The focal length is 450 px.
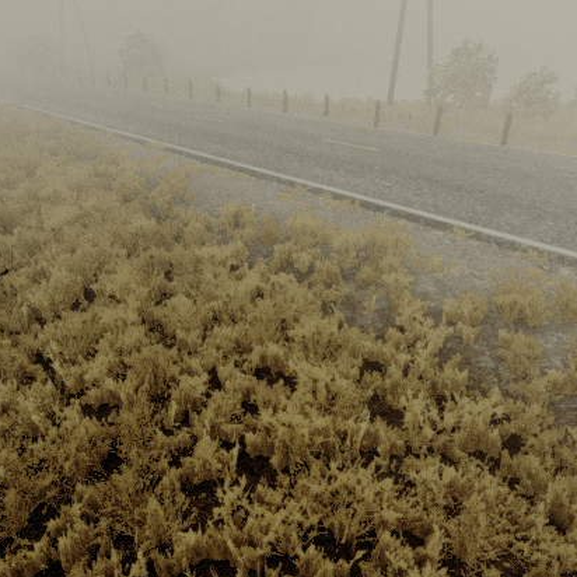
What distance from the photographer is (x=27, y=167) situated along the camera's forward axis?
40.0 ft

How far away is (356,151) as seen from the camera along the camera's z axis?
527 inches

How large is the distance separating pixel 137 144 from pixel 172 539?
1453 centimetres

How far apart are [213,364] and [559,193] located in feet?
28.6

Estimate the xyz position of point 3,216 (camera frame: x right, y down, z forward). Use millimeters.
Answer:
(-5809, -1482, 8729)

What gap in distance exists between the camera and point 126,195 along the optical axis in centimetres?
1049

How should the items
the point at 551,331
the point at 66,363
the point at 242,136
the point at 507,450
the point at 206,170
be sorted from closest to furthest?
the point at 507,450 → the point at 66,363 → the point at 551,331 → the point at 206,170 → the point at 242,136

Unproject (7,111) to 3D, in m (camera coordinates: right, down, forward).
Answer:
(-14.35, -9.07, 21.65)

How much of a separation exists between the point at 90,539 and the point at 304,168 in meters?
10.2

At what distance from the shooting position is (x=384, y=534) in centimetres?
347

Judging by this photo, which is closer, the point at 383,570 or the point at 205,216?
the point at 383,570

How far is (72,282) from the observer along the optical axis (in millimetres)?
6648

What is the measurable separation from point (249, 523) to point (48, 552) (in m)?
1.60

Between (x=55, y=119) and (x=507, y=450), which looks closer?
(x=507, y=450)

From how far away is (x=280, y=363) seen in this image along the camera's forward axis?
5519 millimetres

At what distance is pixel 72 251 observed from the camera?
26.5 ft

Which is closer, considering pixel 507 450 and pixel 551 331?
pixel 507 450

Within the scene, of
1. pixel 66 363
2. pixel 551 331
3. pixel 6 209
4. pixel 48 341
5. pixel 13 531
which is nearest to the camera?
pixel 13 531

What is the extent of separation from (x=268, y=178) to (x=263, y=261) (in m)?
4.60

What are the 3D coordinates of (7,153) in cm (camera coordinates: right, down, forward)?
(-845, -408, 1281)
